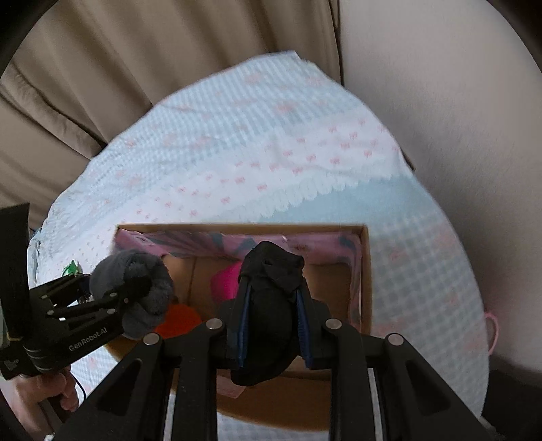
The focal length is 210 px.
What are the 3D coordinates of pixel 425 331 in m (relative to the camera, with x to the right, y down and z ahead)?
(0.184, 0.119, 0.176)

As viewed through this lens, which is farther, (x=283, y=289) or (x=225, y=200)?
(x=225, y=200)

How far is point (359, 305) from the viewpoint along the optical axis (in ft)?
0.436

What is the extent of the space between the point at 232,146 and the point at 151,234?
0.770 feet

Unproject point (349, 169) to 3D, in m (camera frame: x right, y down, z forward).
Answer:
(0.115, -0.092, 0.282)

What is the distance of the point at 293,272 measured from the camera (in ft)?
0.363

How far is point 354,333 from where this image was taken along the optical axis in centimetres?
6.7

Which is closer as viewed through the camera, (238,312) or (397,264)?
(238,312)

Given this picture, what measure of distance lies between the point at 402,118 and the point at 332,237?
0.459 metres

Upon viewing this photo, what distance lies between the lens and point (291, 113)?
1.181 ft

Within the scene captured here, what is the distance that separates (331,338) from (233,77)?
1.940 feet

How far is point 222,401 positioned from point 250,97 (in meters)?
0.532

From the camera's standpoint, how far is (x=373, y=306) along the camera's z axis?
8.24 inches

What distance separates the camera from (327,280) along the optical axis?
0.744 ft

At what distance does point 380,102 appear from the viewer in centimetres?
44.3

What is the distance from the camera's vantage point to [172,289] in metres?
0.206

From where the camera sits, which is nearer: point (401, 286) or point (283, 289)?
point (283, 289)
